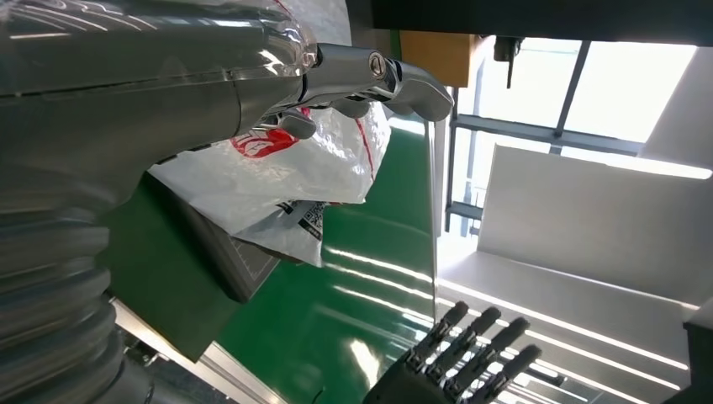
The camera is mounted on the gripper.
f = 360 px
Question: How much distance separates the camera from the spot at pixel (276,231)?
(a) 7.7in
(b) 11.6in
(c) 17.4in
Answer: b

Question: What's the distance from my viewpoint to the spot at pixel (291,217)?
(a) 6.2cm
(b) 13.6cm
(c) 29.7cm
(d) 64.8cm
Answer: c

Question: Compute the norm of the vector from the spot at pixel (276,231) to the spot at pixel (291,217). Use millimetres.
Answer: 16mm.

